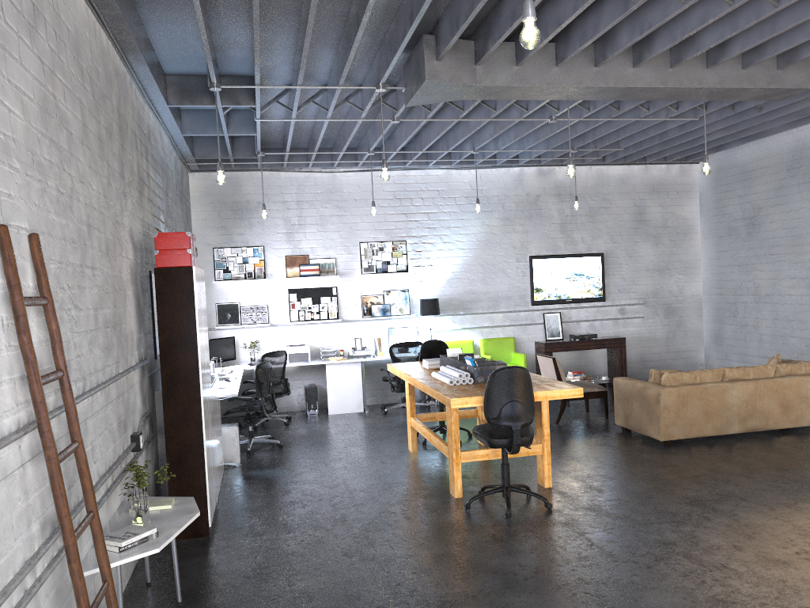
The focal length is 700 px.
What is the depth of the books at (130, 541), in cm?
372.7
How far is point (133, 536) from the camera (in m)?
3.71
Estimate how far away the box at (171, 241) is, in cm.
530.7
